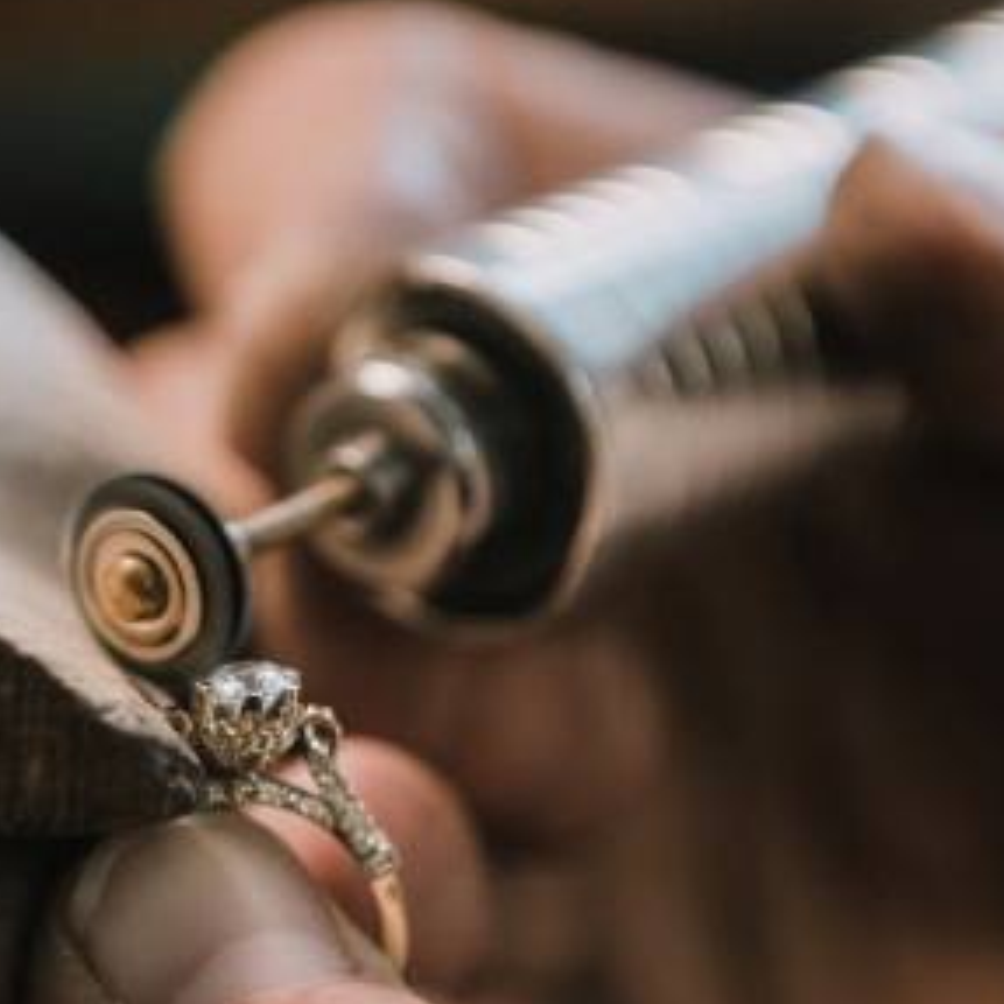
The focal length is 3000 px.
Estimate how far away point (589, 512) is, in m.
0.186
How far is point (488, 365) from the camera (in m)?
0.187
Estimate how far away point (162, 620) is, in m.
0.157
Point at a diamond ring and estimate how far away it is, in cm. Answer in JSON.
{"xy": [274, 736], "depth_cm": 15.5}
